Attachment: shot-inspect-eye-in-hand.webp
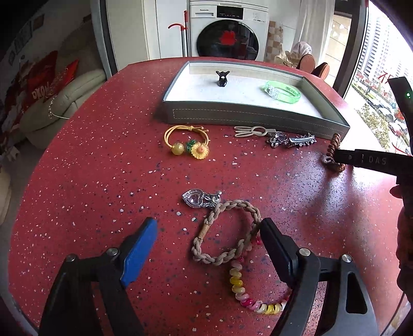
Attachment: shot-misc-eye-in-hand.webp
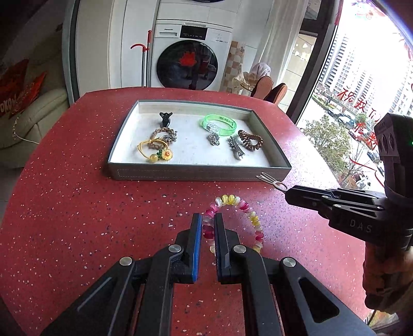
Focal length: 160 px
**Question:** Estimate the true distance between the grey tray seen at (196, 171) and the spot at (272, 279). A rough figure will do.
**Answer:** approx. 173 mm

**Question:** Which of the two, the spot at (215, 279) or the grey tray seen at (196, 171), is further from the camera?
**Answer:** the grey tray seen at (196, 171)

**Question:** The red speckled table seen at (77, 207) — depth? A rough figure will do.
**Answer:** approx. 167 mm

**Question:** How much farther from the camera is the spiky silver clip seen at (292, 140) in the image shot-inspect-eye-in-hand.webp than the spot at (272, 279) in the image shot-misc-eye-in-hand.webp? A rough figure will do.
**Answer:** 115 mm

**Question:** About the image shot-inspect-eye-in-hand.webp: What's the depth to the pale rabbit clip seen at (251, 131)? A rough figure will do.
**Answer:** approx. 195 mm

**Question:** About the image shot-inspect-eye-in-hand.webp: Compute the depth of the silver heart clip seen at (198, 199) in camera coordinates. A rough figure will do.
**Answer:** approx. 139 mm

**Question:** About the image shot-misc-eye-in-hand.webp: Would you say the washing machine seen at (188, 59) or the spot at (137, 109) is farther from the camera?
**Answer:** the washing machine seen at (188, 59)

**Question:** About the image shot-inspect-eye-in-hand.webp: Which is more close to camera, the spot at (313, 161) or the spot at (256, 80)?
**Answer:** the spot at (313, 161)

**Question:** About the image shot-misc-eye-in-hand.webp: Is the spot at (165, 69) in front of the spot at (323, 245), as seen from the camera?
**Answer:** no

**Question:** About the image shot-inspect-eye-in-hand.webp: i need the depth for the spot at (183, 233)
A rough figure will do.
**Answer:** approx. 127 mm

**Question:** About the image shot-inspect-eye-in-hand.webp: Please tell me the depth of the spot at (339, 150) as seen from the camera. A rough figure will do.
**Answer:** approx. 158 mm

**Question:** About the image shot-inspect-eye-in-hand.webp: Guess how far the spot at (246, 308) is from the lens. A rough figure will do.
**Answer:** approx. 90 mm

